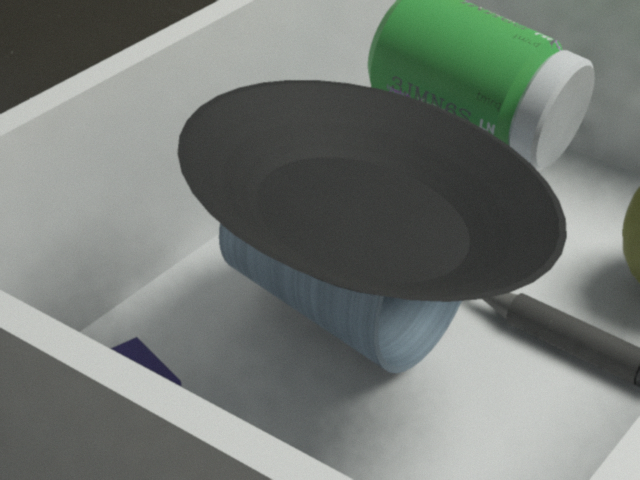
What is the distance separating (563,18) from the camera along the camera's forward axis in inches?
26.76

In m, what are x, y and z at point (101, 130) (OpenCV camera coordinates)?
(-0.095, -0.048, 0.551)

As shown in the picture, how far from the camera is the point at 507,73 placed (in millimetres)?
570

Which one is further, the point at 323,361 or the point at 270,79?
the point at 270,79

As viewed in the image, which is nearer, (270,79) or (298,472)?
(298,472)

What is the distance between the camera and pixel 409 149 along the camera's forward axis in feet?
1.761

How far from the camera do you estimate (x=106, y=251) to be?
22.93 inches

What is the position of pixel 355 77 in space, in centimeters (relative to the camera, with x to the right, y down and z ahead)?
(2.0, -9.1, 70.7)

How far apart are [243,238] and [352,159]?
0.111 m

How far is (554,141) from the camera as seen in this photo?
1.935 ft

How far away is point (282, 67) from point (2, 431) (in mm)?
273

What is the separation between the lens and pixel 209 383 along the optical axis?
557 mm

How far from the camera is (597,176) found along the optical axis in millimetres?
695

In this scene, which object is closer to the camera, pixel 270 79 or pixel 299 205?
pixel 299 205

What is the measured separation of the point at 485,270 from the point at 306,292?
9.8 centimetres

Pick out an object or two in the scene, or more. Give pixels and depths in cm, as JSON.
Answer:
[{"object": "plate", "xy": [372, 190], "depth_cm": 51.4}]

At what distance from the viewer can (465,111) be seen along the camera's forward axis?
58.3 centimetres

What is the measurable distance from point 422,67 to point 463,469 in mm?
189
